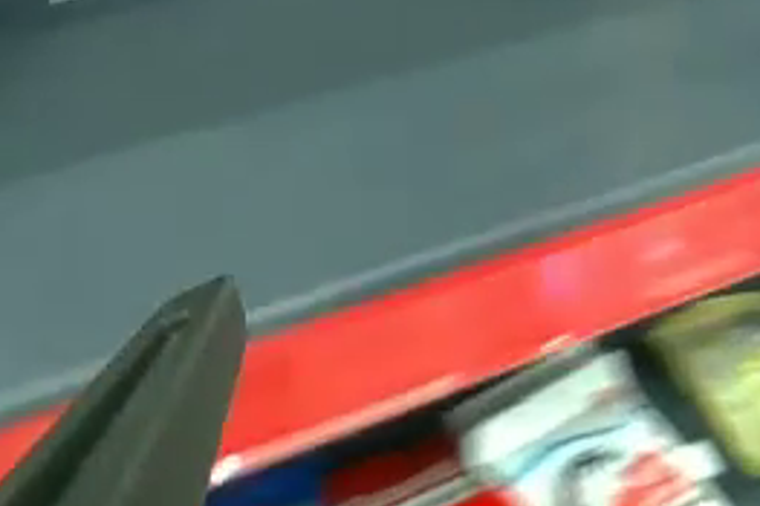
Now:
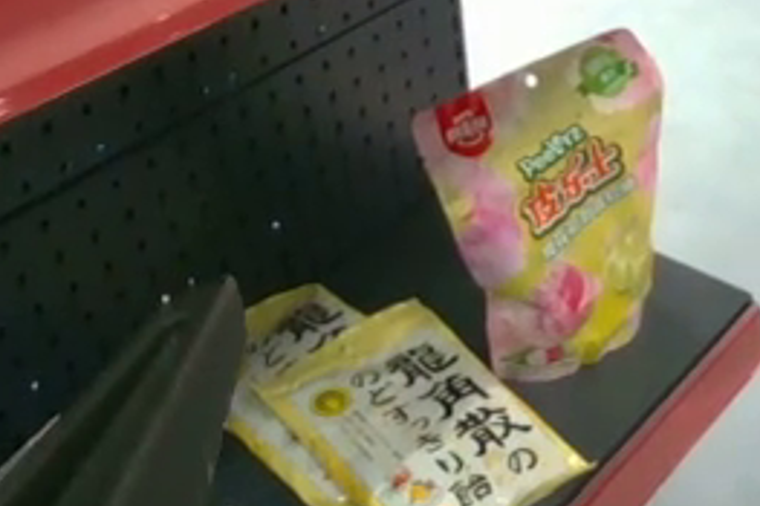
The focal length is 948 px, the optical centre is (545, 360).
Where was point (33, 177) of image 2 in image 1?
hidden
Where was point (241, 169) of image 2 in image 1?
hidden
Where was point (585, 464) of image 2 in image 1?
out of view
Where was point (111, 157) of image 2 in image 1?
hidden
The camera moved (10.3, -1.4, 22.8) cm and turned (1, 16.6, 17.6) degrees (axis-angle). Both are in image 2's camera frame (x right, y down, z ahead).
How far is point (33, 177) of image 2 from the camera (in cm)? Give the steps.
Match in image 1: hidden, so can't triangulate
Estimated depth ≈ 56.0 cm
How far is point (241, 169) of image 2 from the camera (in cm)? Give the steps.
Match in image 1: hidden, so can't triangulate
Estimated depth ≈ 67.2 cm
